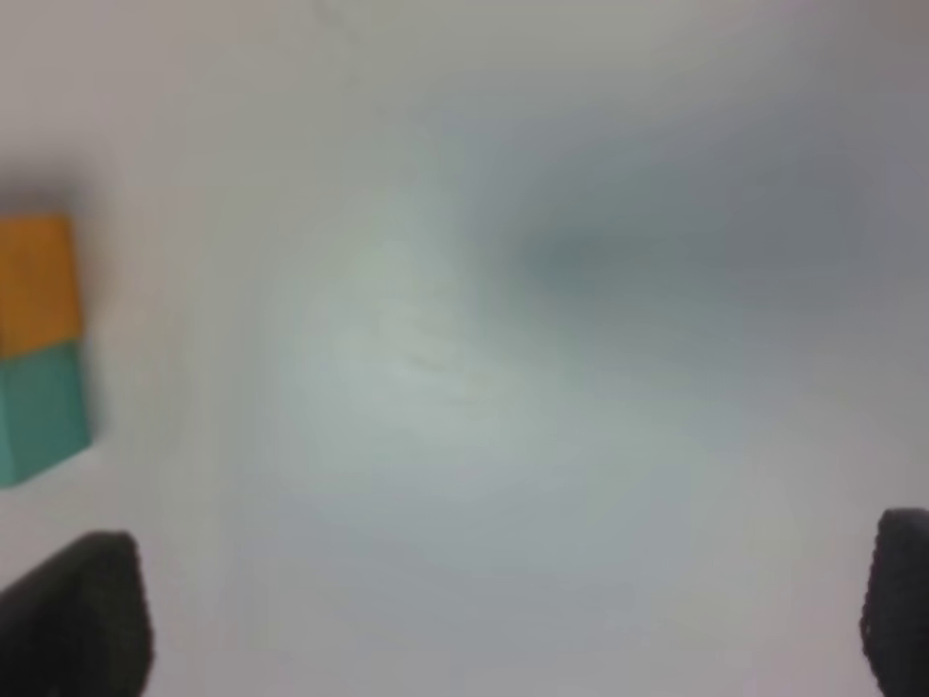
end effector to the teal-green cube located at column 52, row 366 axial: 148mm
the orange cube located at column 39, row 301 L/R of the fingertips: left
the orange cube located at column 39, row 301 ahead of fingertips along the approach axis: 148mm
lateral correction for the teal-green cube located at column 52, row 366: left: 128mm
